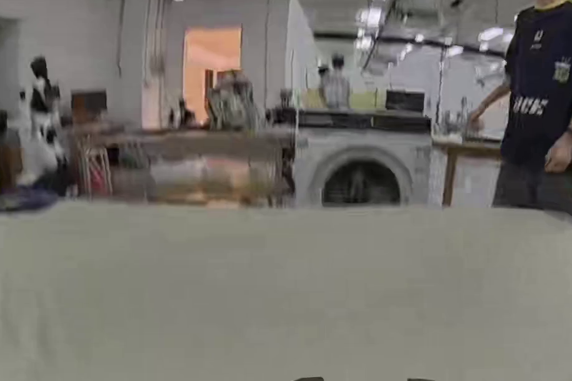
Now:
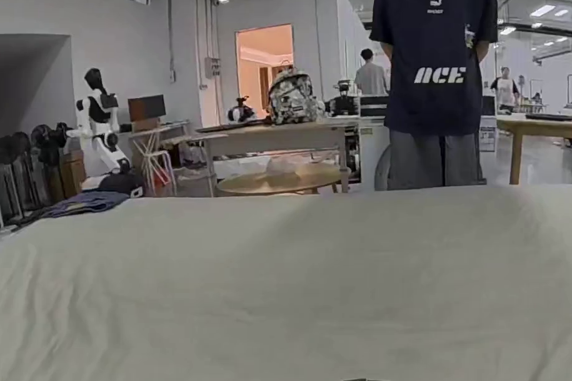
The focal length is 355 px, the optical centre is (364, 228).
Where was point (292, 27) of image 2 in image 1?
[241, 31]
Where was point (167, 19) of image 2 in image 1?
[119, 11]
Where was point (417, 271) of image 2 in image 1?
[345, 288]
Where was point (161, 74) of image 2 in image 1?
[106, 69]
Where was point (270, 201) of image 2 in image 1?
[209, 209]
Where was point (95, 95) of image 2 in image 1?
[39, 85]
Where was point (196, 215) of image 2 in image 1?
[130, 220]
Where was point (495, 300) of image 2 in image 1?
[419, 318]
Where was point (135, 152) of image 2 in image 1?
[74, 149]
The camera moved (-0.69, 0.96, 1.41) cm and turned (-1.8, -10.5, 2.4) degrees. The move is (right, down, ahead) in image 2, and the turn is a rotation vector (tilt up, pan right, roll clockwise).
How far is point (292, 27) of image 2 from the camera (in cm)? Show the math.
In image 1: (241, 31)
Lens distortion: too large to triangulate
Depth by eye ≈ 569.5 cm
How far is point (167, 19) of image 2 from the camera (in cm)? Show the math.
In image 1: (119, 11)
Lens distortion: too large to triangulate
Depth by eye ≈ 500.2 cm
